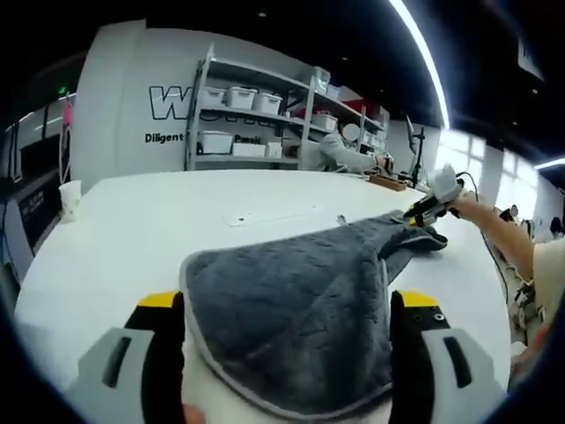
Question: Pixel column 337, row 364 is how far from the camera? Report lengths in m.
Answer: The camera is 0.112 m from pixel column 337, row 364.

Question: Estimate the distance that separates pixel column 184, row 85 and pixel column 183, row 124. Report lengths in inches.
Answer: It comes to 22.3 in.

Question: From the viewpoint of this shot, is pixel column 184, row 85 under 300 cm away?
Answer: Yes.

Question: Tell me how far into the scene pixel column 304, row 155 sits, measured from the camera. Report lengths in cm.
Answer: 169.0 cm from the camera.

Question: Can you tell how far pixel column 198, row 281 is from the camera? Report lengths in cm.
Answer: It's roughly 18.6 cm from the lens.

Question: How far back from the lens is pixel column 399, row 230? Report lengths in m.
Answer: Roughly 0.311 m.

